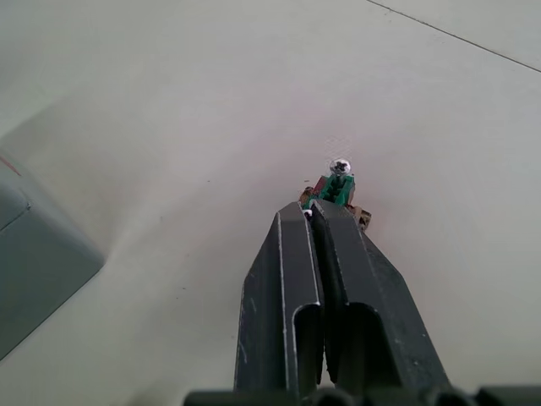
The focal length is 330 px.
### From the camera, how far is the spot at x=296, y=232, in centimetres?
7.3 cm from the camera.

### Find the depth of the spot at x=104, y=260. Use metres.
0.125 m.

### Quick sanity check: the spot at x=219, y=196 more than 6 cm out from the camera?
Yep

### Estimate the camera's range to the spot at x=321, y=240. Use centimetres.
Roughly 7.3 cm.

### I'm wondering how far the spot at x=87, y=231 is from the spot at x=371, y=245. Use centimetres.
approx 11.3 cm

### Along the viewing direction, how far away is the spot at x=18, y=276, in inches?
The depth is 3.9 in.

